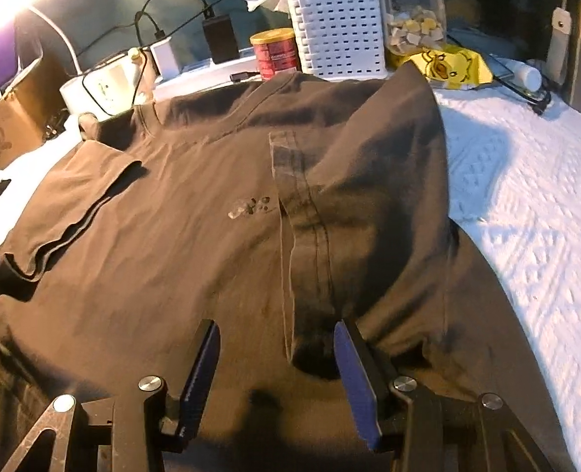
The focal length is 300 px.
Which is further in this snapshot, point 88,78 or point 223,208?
point 88,78

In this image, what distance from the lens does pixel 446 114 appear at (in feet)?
0.784

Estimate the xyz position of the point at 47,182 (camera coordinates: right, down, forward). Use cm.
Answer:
(-27.0, -6.3, 25.9)

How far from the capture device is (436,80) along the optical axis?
0.856 ft

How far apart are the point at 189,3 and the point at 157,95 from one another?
143mm

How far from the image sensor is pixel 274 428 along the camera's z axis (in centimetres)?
10.8

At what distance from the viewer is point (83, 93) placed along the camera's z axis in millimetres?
402

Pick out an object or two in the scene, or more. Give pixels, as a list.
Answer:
- white-covered counter (552, 244)

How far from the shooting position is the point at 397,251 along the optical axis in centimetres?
14.2

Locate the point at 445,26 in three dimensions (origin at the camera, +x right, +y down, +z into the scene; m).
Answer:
(0.165, -0.221, 0.236)

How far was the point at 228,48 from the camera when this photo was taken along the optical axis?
35.2cm

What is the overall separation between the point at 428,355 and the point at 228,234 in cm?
12.9

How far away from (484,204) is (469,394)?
121mm

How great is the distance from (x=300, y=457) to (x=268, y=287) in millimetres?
84

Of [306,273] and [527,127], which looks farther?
[527,127]

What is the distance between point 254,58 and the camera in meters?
0.359

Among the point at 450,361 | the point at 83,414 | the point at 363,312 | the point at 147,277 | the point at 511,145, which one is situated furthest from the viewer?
the point at 511,145

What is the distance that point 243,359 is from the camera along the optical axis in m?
0.131
